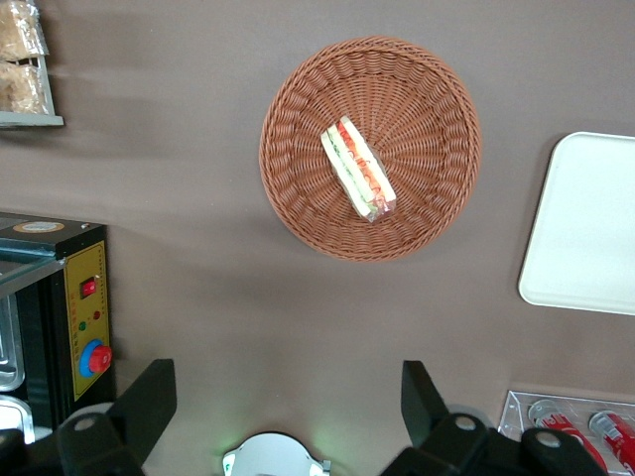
Say the depth of the spot at (439, 109).
527 millimeters
In this picture, how far from the camera is the sandwich at (358, 172)?
482 millimeters
What is the depth value of the spot at (608, 58)?
518 millimeters
